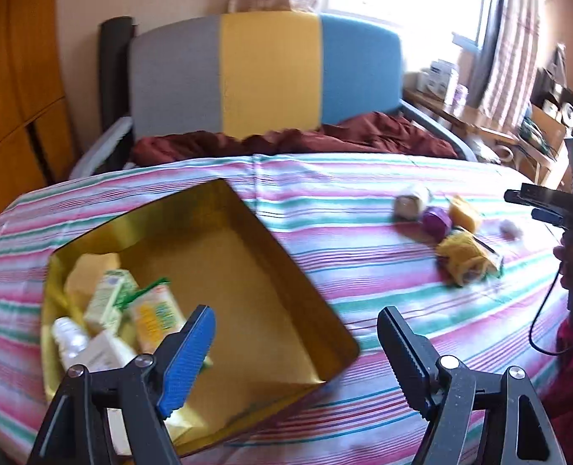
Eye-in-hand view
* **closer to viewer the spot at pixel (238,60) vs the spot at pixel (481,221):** the spot at pixel (481,221)
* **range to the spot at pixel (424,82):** 109.9 cm
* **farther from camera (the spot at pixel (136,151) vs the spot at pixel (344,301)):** the spot at pixel (136,151)
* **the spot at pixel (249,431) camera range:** 15.0 cm
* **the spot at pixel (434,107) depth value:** 95.3 cm
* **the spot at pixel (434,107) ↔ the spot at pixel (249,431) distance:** 130.6 cm
